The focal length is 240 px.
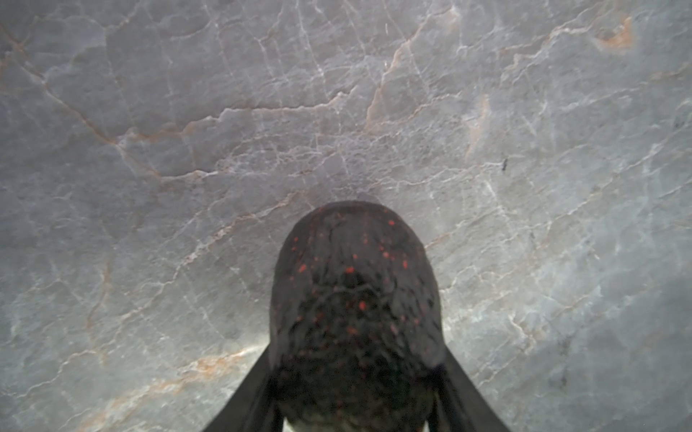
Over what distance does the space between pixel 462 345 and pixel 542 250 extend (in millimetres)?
59

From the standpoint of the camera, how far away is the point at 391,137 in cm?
11.0

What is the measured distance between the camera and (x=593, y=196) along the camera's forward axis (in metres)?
0.12

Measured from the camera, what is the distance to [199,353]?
0.374ft

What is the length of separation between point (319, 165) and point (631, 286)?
0.17m

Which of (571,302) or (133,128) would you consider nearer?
(133,128)

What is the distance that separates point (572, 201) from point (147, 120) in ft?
0.65

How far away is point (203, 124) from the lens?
10.4 centimetres

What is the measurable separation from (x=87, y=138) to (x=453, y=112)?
159mm

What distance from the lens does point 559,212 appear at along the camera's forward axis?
0.390ft

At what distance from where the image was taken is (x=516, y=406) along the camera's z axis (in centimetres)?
12.8

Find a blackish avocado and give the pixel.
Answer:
(355,285)

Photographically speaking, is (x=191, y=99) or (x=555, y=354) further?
(x=555, y=354)

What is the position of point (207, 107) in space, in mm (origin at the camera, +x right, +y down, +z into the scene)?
(-60, -42, 104)

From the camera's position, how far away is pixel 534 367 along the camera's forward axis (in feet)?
0.41

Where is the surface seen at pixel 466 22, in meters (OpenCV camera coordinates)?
(0.052, -0.079, 0.108)

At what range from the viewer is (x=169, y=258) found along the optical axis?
109 millimetres
